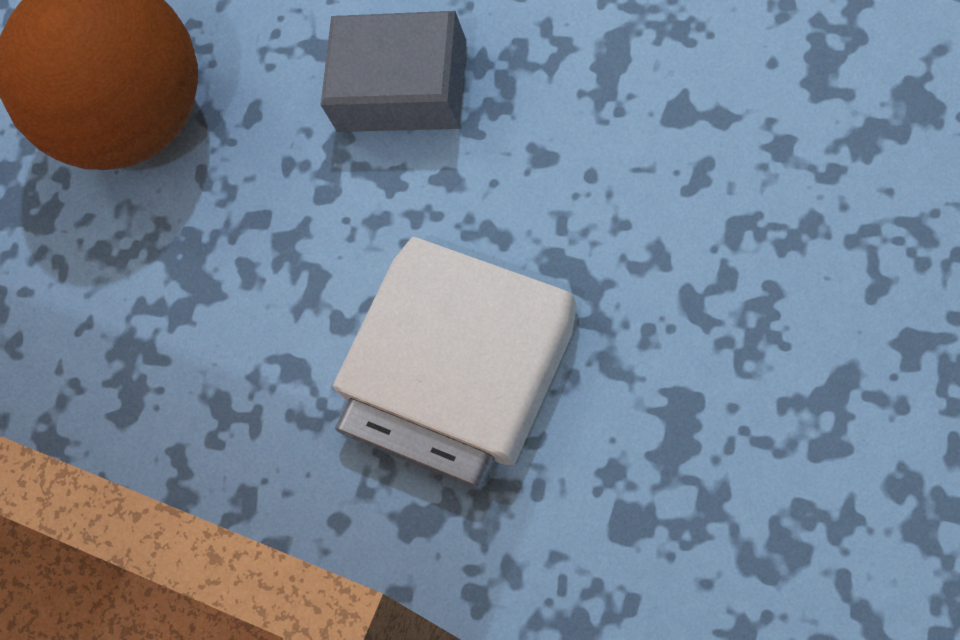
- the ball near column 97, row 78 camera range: 28.1 cm
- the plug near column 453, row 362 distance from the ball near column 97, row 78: 9.4 cm
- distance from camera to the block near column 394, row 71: 29.5 cm
